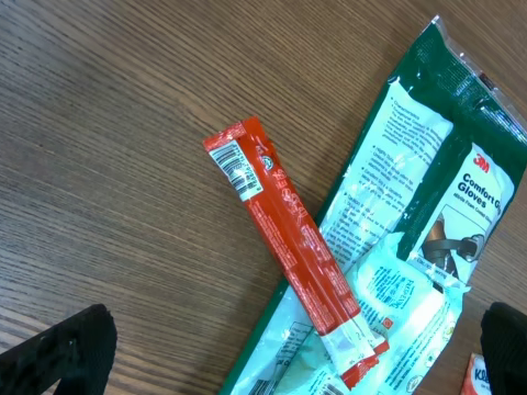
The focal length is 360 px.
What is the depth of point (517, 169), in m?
0.26
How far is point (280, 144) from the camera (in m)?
0.21
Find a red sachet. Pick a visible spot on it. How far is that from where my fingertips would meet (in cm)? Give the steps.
Where the fingertips would meet: pixel (297, 324), depth ≈ 9.5 cm
Red sachet: pixel (290, 247), depth ≈ 19.1 cm
Forward = object depth − fingertip depth = 19.1 − 9.5 = 9.6 cm
Right of the fingertips ≈ -0.5 cm
Down from the fingertips ≈ -0.7 cm
Distance = √(forward² + right² + down²) = √(9.6² + (-0.5)² + (-0.7)²) = 9.6 cm
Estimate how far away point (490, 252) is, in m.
0.28
